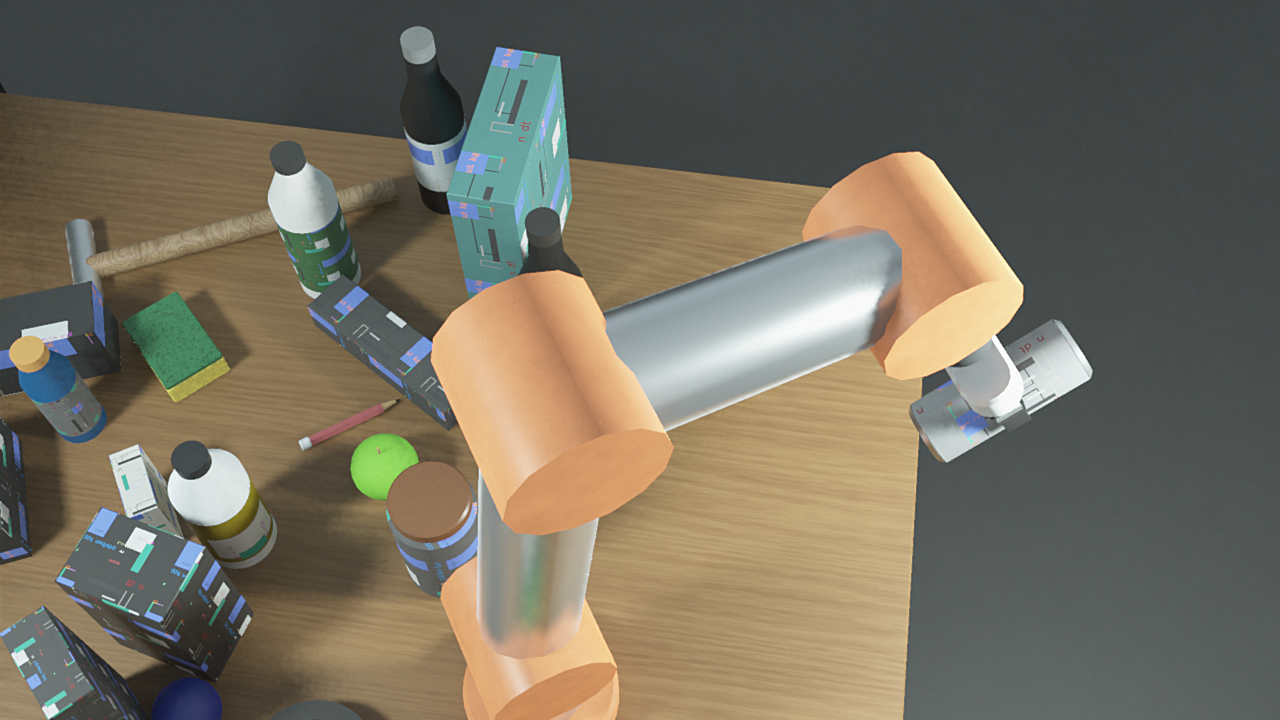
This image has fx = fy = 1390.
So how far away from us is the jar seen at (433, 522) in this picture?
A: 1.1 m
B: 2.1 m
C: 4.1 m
A
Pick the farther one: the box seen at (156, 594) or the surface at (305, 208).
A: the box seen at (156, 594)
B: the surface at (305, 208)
B
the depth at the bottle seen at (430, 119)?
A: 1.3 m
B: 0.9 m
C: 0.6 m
A
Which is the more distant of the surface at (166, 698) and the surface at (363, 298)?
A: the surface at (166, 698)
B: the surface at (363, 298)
B
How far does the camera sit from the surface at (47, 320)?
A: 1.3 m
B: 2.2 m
A
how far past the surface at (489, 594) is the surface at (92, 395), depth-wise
0.4 m
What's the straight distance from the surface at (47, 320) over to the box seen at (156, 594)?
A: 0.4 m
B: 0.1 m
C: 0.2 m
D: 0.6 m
A
